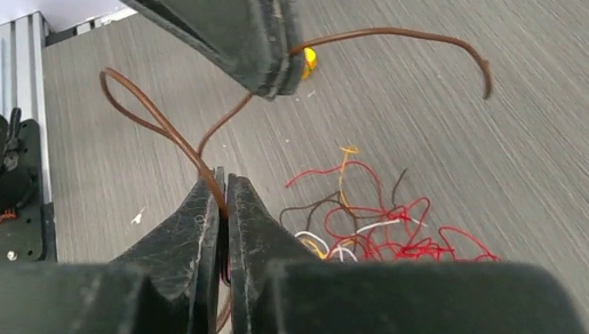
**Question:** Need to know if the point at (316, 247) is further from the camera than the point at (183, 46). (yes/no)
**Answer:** no

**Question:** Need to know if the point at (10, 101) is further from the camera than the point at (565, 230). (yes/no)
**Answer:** yes

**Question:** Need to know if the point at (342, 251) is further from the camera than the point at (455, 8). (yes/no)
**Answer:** no

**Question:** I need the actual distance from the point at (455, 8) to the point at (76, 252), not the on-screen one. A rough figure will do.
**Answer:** 54 centimetres

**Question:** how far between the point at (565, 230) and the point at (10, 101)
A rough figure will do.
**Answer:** 67 centimetres

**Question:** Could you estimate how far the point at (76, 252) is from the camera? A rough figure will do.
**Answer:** 53 centimetres

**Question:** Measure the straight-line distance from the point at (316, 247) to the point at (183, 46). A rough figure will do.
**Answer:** 33 centimetres

